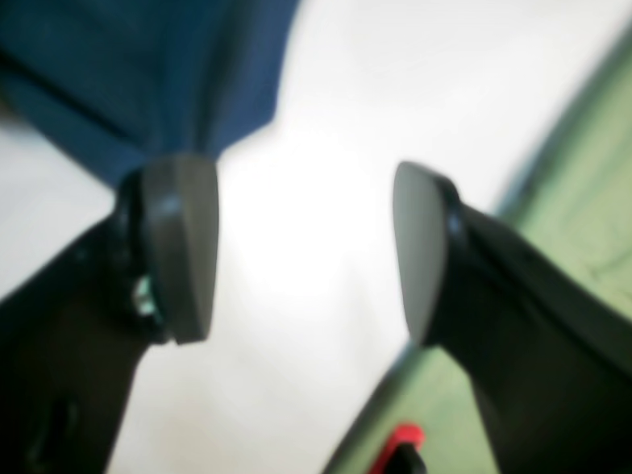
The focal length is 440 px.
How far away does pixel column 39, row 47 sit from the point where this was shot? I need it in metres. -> 0.120
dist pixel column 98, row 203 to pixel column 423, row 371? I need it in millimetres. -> 203
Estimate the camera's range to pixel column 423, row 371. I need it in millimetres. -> 266
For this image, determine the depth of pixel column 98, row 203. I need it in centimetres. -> 14.6
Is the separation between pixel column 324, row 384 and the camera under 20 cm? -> No.
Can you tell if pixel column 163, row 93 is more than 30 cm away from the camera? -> No.
